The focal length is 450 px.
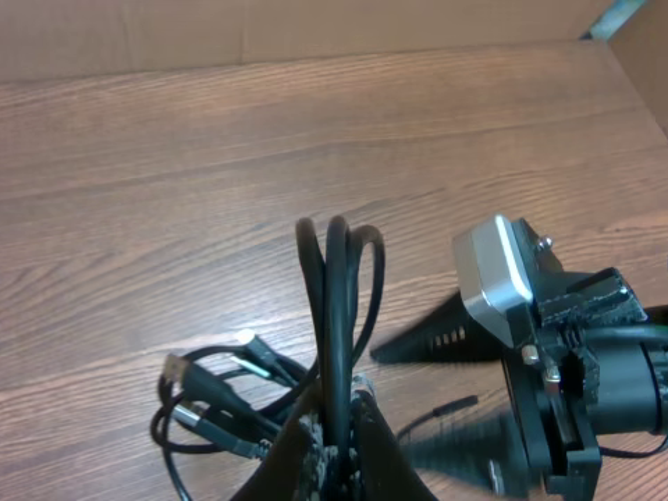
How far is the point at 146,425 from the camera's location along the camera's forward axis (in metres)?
0.47

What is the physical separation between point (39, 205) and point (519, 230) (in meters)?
0.54

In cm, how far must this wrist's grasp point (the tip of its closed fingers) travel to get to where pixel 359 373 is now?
44.2

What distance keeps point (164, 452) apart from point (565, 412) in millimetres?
401

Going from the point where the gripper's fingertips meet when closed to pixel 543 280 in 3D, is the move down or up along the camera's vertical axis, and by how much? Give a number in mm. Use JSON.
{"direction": "up", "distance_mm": 23}

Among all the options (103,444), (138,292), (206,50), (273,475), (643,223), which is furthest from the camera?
(643,223)

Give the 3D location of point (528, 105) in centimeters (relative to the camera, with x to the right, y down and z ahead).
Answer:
(33.6, -25.2, 77.2)

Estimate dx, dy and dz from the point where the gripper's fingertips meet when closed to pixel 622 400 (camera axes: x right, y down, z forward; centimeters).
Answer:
(12.6, 3.2, 9.9)

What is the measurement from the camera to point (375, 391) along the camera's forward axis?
0.53 metres

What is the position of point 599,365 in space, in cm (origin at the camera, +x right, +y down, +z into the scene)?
(11.6, 5.0, 19.3)

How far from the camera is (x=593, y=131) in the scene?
784mm

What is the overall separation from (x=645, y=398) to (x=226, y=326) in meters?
0.42

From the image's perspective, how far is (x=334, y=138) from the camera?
65.2cm

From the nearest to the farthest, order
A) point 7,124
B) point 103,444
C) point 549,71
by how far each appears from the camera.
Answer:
point 103,444, point 7,124, point 549,71

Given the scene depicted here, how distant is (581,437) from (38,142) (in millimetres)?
627

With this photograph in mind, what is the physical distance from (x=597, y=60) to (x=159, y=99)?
812 mm

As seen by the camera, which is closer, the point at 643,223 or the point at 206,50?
the point at 206,50

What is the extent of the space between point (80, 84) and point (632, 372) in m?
0.67

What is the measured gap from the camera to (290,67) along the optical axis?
68.4 centimetres

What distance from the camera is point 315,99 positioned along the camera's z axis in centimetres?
67.2

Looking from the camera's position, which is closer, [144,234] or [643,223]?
[144,234]

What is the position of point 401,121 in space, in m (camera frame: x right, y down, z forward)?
(0.104, -0.198, 0.692)

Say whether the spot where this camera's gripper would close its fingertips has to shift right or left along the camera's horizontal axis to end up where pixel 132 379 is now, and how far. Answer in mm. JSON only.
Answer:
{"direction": "left", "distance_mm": 213}

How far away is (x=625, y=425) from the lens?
0.652 feet

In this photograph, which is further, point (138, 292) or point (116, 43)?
point (116, 43)

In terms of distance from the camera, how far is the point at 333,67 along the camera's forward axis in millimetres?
703

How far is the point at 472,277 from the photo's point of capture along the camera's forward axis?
0.574ft
